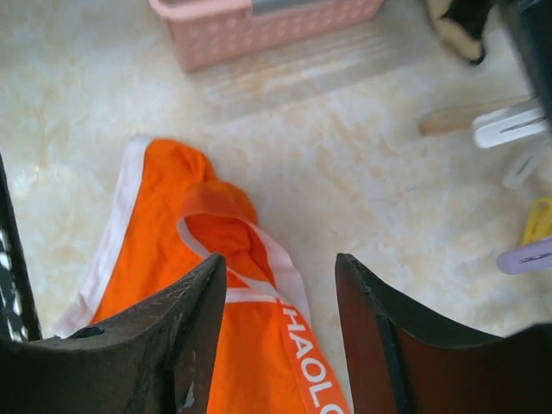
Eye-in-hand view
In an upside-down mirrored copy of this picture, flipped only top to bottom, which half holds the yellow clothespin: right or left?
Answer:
Right.
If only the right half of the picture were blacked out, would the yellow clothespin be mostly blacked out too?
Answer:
Yes.
